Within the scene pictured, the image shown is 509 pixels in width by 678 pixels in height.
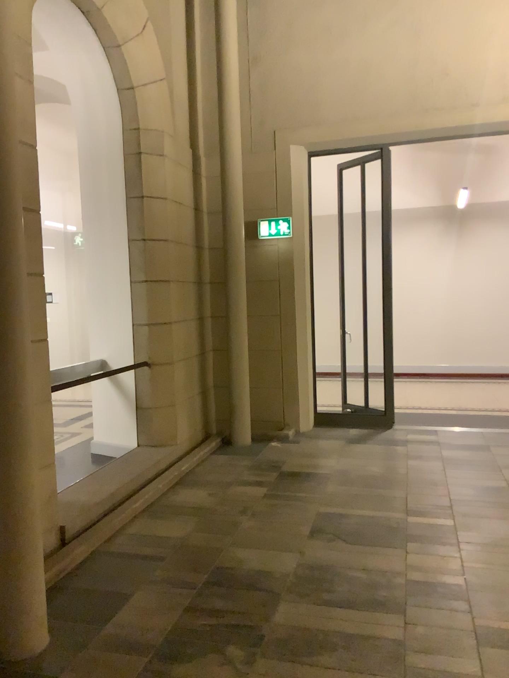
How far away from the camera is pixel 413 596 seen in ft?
9.18

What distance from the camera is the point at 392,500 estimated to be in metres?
4.04

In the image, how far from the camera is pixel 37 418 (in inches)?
96.8

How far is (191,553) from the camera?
335 centimetres

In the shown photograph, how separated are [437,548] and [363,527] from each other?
0.49 meters

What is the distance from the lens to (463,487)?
424 cm

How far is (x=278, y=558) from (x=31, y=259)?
2125 millimetres

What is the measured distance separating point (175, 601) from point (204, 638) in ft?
1.18

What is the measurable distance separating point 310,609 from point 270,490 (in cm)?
168

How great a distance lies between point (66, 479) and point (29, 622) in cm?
216

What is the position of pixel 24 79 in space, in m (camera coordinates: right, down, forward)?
(-0.98, -1.07, 2.39)

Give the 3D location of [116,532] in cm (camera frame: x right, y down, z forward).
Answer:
(-88, 130, 363)

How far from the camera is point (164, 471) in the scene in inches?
187

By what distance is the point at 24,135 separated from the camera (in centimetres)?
240

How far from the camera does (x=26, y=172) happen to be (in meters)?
2.40

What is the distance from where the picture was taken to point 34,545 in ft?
8.02

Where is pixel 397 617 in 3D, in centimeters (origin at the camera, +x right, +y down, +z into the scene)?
(67, 134, 263)
